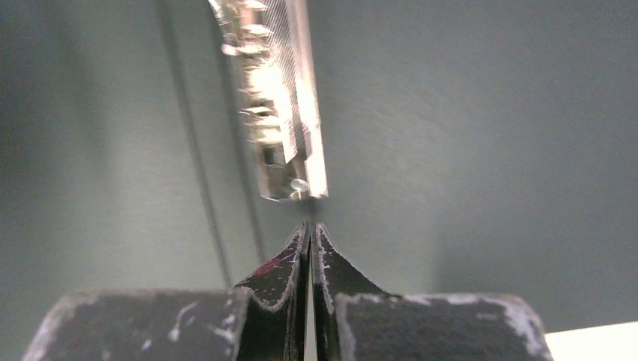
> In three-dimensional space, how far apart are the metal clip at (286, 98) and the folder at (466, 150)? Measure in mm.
88 millimetres
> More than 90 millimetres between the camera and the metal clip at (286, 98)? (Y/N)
Y
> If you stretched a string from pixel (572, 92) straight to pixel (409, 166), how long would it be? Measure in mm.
80 millimetres
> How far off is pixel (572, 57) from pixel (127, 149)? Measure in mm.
204 millimetres
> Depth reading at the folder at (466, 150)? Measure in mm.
153 millimetres
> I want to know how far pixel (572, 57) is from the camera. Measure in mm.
141 millimetres
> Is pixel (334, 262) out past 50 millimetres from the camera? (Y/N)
Y
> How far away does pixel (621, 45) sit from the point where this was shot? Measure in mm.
141 millimetres
